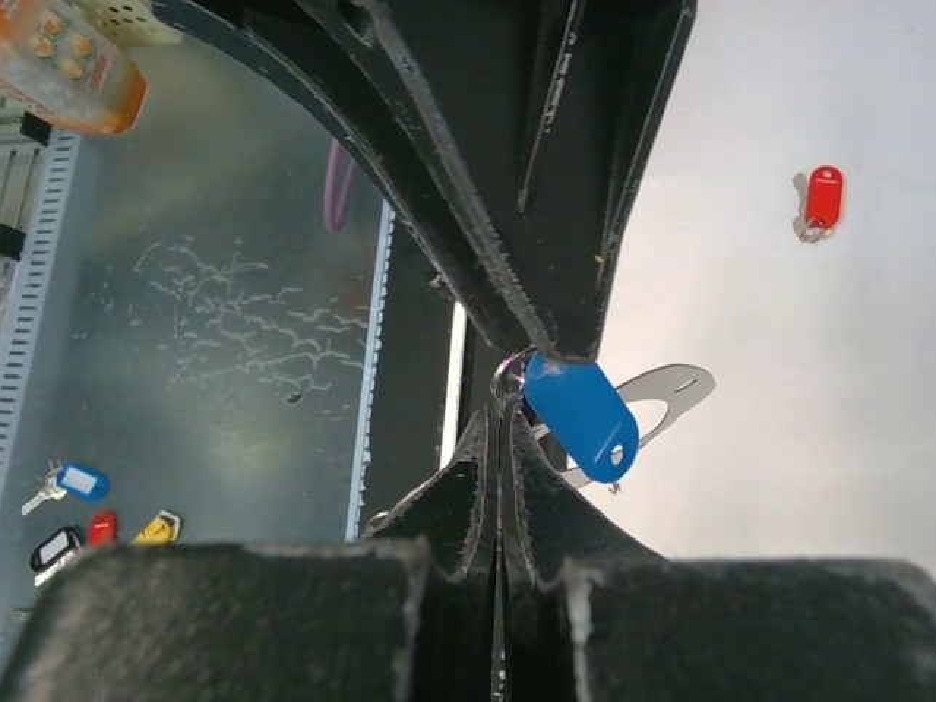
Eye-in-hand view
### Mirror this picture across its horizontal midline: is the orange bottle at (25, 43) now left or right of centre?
left

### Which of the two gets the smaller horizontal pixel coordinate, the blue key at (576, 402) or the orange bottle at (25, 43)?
the orange bottle

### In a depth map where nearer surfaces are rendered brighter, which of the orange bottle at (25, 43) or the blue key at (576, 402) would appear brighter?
the blue key

